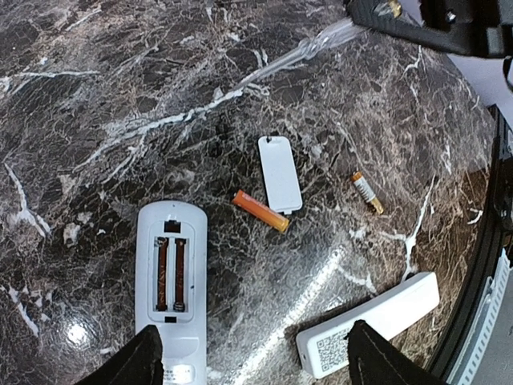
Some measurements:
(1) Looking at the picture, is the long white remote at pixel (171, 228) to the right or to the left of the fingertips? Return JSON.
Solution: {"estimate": "left"}
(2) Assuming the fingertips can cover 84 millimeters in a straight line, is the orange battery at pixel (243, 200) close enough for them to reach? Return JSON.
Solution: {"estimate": false}
